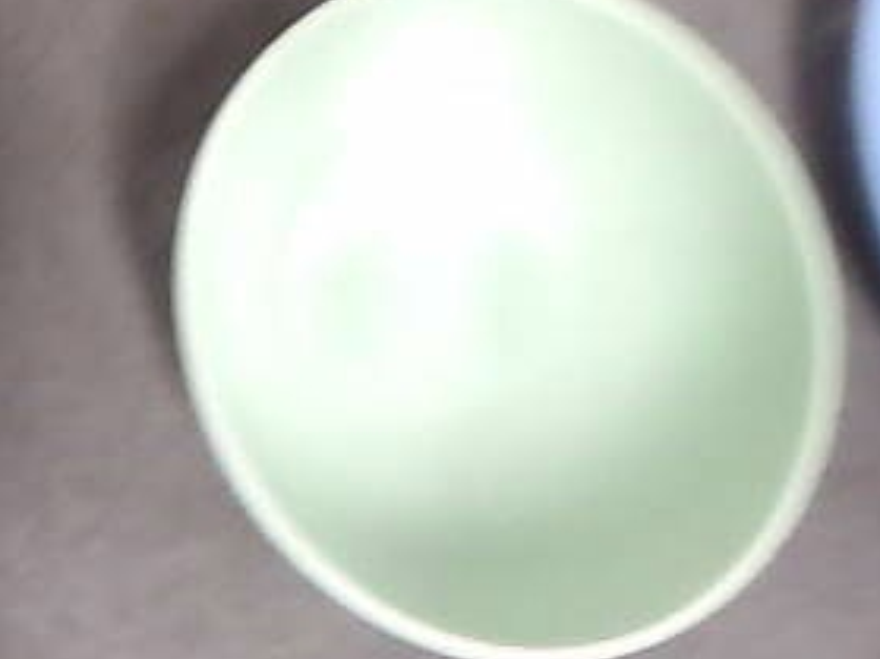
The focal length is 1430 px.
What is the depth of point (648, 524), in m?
0.295
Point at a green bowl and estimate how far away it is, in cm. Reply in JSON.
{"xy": [506, 275], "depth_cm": 33.3}
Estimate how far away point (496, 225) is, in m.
0.333
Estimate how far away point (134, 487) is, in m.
0.297
